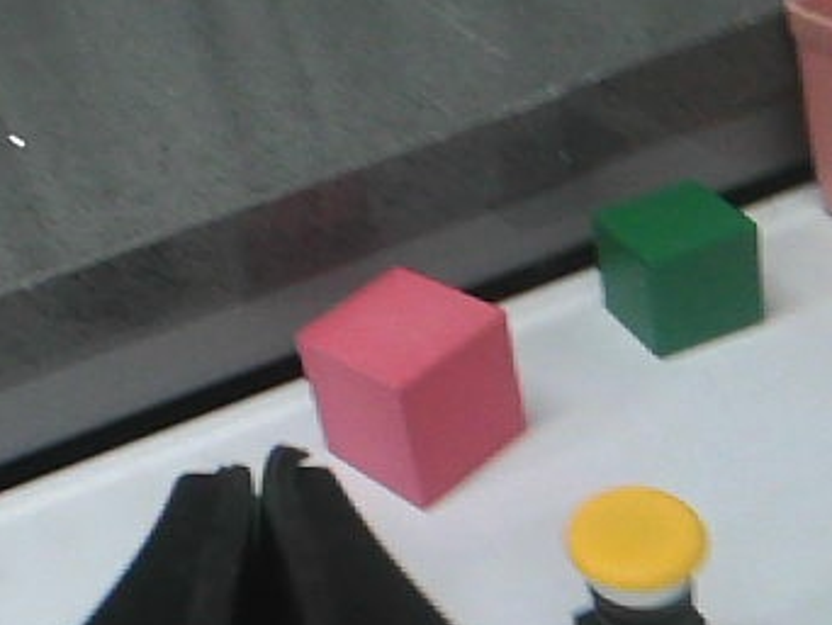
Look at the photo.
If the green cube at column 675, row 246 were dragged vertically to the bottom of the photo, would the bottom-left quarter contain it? no
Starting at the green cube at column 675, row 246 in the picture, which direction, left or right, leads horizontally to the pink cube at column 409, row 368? left
